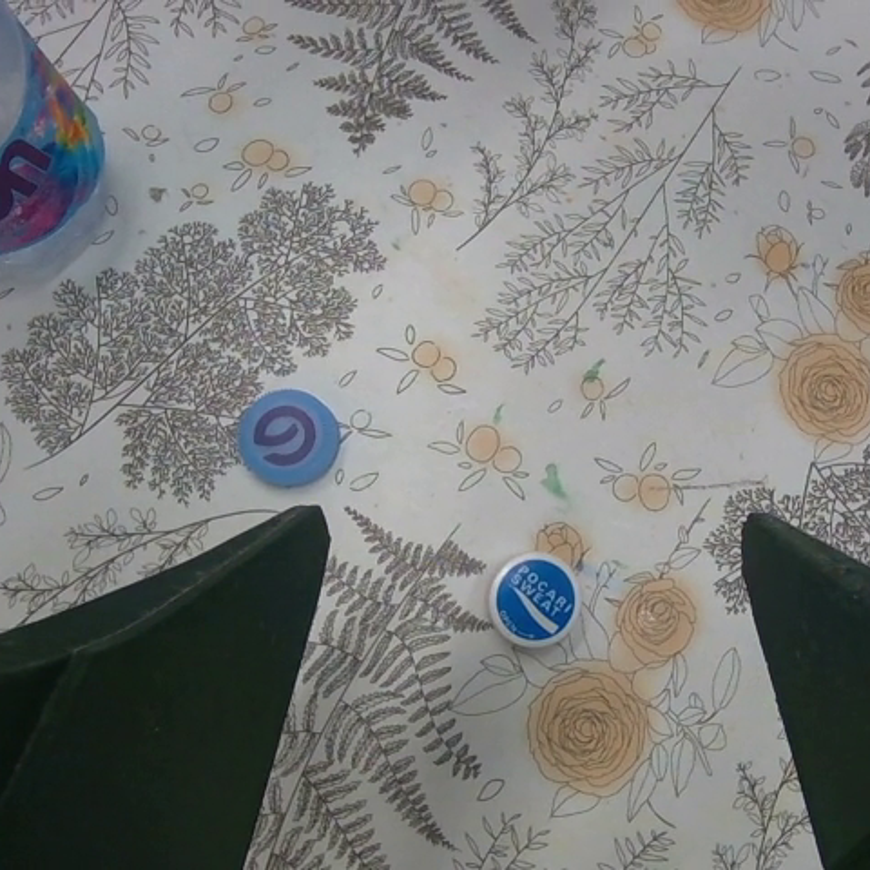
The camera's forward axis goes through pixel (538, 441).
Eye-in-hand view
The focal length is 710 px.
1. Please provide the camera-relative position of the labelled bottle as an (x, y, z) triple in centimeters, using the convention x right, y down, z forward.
(-13.5, -7.9, 19.0)
